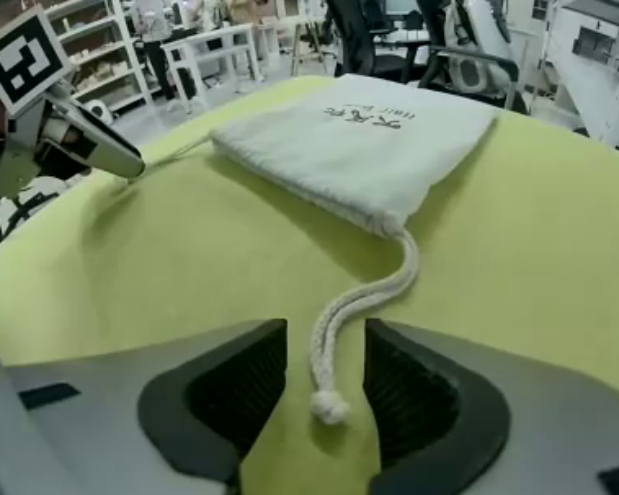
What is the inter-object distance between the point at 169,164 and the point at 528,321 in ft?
1.169

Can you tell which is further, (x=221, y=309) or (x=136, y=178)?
(x=136, y=178)

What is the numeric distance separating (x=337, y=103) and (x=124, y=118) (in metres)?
4.040

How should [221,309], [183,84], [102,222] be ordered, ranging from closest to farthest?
1. [221,309]
2. [102,222]
3. [183,84]

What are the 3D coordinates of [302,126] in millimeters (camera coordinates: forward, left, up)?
(246, 8, 130)

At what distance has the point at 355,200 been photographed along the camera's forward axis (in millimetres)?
153

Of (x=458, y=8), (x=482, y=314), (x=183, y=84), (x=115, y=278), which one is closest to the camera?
(x=482, y=314)

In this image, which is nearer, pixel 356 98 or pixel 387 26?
pixel 356 98

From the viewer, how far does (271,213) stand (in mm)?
188

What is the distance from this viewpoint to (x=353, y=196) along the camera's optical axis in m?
0.155

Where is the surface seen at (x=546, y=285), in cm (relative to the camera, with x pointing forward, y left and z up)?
(11.7, -14.4, -3.0)

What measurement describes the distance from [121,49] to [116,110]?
3.068 ft

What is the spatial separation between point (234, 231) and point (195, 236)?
0.033m

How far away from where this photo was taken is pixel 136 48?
2.501 m

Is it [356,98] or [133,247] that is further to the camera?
[356,98]

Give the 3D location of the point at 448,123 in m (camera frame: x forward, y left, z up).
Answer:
(0.222, -0.152, 0.131)

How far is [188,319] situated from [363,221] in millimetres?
124

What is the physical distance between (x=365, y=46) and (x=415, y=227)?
1402 millimetres

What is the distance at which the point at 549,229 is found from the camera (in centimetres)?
13.8

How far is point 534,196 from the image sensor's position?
15.8 cm

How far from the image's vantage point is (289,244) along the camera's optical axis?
0.169 m

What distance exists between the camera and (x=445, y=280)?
0.136 meters

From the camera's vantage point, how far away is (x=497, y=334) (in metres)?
0.111
